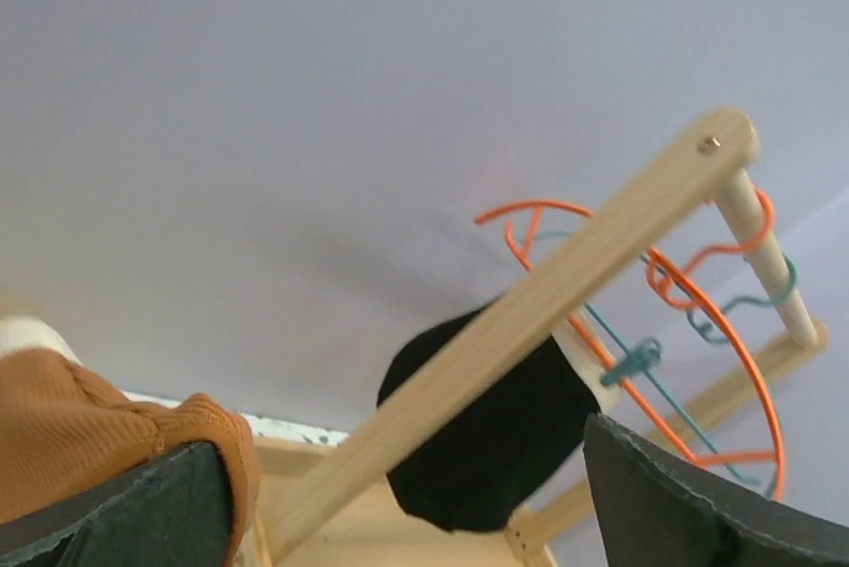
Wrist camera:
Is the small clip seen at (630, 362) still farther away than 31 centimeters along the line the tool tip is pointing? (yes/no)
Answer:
No.
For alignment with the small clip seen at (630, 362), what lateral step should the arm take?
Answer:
16.5 centimeters to the right.
